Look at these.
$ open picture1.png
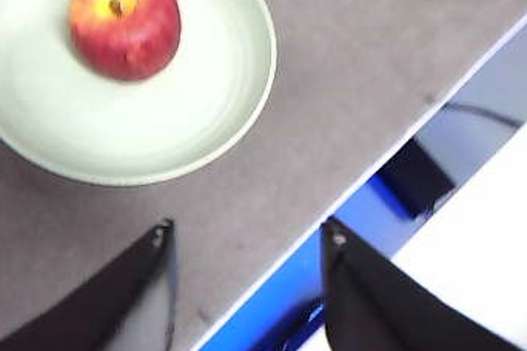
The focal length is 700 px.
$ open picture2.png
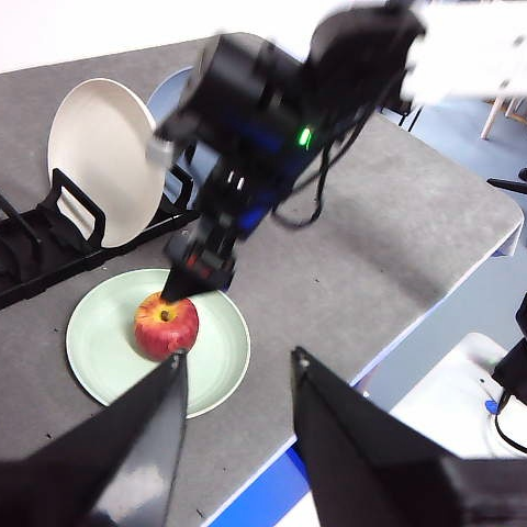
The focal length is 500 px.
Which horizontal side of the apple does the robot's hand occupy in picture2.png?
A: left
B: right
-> B
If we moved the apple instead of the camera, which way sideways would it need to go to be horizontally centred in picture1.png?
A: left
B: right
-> B
